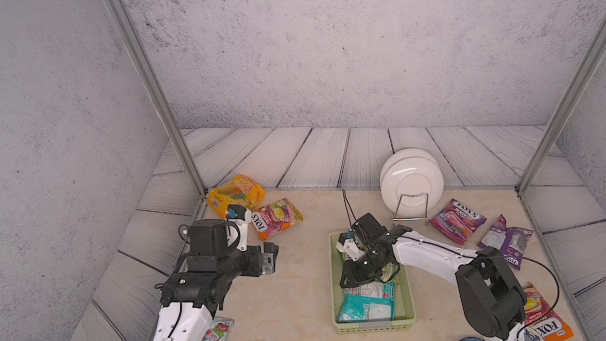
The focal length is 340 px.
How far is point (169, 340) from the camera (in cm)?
46.0
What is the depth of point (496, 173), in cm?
122.7
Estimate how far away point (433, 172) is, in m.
1.06
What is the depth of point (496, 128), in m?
1.08
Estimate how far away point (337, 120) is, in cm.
105.4
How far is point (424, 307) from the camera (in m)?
0.94
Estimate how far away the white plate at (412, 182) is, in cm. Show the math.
Edge pixels: (380, 182), (443, 182)
Physical span ≈ 19.9 cm
Apparent span = 443 - 380 = 63 px
Distance = focal length * physical span / apparent span = 340 * 19.9 / 63 = 107.4 cm
